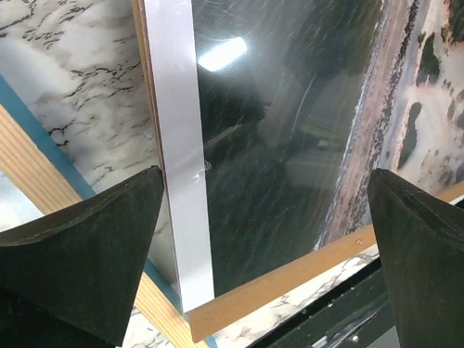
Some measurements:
how far ahead of the gripper tips is the blue strip at pixel (4, 93) along its axis
Reply in plain English. Answer: Ignoring sideways offset, the blue strip at pixel (4, 93) is ahead of the fingertips along the tool axis by 1.2 centimetres.
Does the blue strip at pixel (4, 93) lie left or right of the jaws? Reply in plain English. Answer: In the photo, the blue strip at pixel (4, 93) is found to the left of the gripper.
